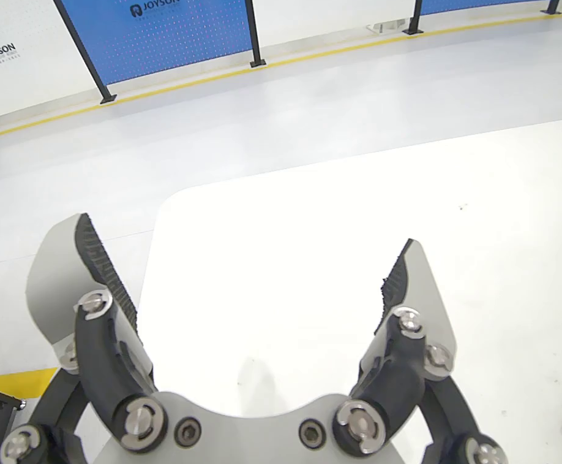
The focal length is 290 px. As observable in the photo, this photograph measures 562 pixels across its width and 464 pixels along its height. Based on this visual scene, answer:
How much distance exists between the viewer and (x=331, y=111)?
1.925 metres

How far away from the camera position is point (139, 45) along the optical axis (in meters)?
2.283

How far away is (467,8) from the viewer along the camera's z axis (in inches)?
102.57

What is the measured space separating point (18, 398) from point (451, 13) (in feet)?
13.272

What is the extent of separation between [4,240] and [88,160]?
2.424 feet

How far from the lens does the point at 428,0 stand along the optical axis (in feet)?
8.244

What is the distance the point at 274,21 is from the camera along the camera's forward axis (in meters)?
2.413

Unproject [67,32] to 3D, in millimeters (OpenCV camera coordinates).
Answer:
(-1683, -1592, 2045)

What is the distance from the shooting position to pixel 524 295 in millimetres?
287

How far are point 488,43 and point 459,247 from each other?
292.3 centimetres

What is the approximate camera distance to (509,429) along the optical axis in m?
0.218

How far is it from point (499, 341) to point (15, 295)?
1.731m

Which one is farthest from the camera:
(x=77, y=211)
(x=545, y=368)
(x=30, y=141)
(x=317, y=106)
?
(x=30, y=141)

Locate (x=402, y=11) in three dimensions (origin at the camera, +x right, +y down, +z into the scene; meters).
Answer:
(1.062, -1.912, 2.551)

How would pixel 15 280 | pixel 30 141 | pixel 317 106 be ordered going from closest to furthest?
1. pixel 15 280
2. pixel 317 106
3. pixel 30 141

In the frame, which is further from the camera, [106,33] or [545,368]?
[106,33]

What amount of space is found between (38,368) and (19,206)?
3.915ft

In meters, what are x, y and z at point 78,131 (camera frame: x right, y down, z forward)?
(-1.664, -0.831, 2.202)

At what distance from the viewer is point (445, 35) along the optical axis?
2.552m

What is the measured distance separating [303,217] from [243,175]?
1.265m

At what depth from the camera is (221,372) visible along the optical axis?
25.9cm

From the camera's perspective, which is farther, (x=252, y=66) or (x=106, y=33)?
(x=252, y=66)

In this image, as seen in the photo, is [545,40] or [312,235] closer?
[312,235]
